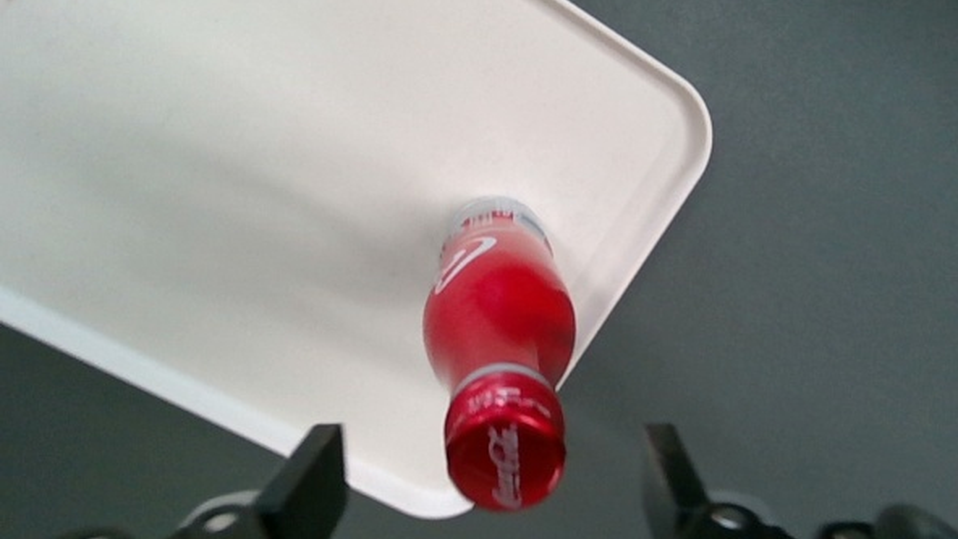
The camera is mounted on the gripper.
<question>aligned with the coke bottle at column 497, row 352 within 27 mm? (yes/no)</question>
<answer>yes</answer>
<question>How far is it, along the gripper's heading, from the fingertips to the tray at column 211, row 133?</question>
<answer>143 mm</answer>
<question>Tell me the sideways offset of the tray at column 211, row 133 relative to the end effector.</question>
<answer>left: 136 mm</answer>
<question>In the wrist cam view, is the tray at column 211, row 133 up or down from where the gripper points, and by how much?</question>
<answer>up: 81 mm</answer>
